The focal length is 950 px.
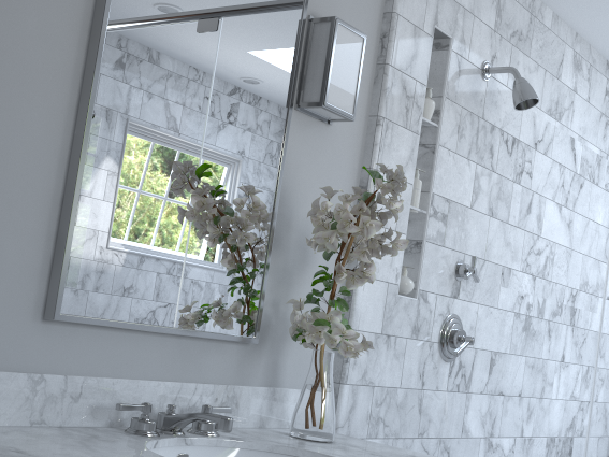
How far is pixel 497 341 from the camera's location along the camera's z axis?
5.88 meters

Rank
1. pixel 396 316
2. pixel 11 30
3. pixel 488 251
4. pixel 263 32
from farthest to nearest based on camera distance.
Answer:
pixel 488 251 > pixel 396 316 > pixel 263 32 > pixel 11 30

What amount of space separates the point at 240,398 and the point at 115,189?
2.31ft

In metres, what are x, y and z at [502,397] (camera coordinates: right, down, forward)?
(1.17, 1.00, 5.74)

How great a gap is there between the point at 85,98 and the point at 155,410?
74cm

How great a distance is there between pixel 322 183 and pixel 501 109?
421 cm

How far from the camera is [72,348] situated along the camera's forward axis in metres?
2.03

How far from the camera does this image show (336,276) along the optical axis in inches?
97.5

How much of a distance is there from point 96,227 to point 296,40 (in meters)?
0.85

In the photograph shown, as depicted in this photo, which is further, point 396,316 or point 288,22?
point 396,316

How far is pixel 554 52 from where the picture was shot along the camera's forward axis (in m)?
7.09

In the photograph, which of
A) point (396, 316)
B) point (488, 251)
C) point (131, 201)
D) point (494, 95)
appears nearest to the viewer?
point (131, 201)

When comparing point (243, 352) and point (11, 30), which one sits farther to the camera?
point (243, 352)

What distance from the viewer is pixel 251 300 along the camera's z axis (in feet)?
8.11

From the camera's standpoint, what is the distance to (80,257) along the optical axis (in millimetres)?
2000

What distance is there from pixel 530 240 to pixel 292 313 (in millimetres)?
4043

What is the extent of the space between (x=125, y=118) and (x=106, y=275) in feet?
1.14

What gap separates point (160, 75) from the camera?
2.16 meters

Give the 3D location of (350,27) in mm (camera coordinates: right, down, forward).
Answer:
(126, -555, 2653)

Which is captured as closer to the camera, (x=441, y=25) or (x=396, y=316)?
(x=396, y=316)

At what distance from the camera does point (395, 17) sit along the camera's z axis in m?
2.94

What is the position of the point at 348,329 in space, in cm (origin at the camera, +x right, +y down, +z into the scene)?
(11, 25, 239)

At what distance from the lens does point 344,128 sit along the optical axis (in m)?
2.82
